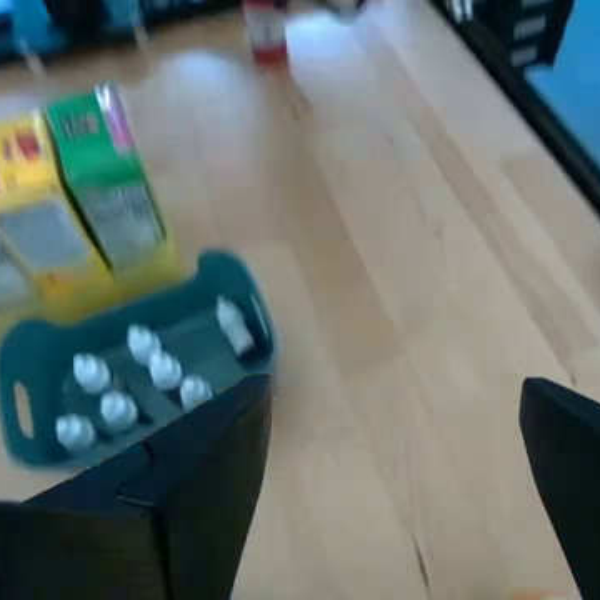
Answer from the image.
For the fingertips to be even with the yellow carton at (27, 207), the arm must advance 18.9 centimeters.
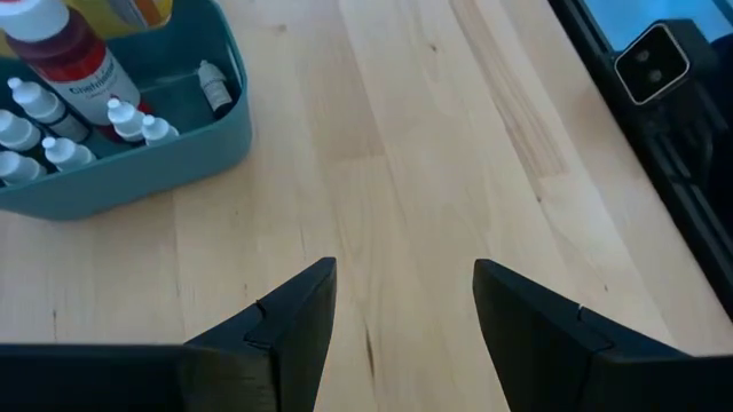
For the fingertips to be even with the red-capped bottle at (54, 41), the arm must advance 9.0 centimeters.
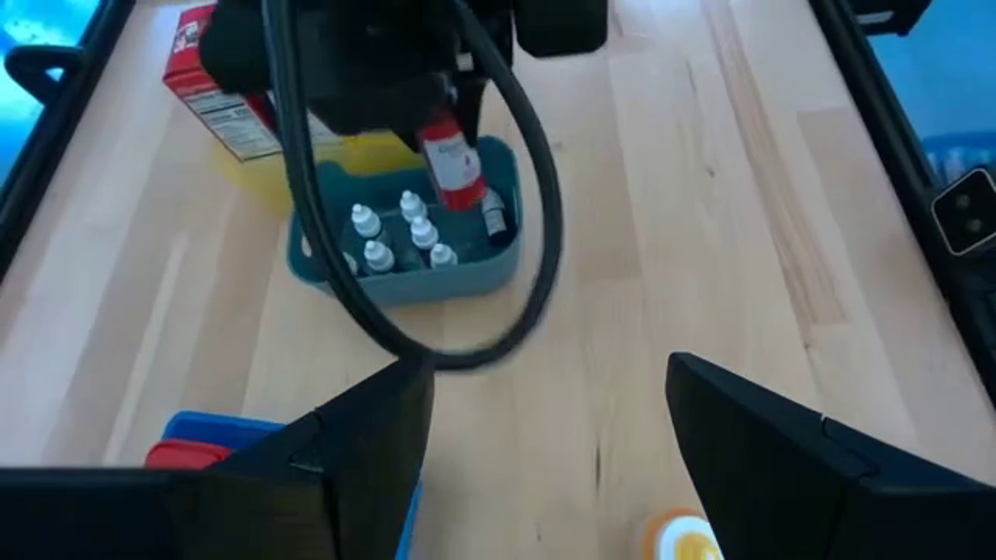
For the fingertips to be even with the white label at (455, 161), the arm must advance 21.0 centimeters.
